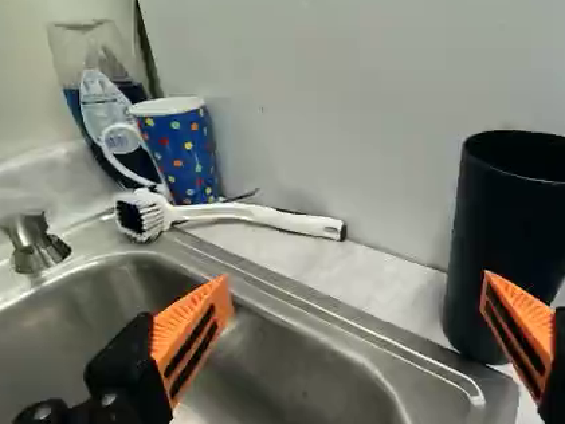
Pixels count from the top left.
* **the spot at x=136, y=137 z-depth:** 46.4 cm
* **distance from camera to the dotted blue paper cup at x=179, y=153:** 44.5 cm
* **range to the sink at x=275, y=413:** 36.5 cm
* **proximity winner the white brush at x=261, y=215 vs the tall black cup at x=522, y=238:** the tall black cup
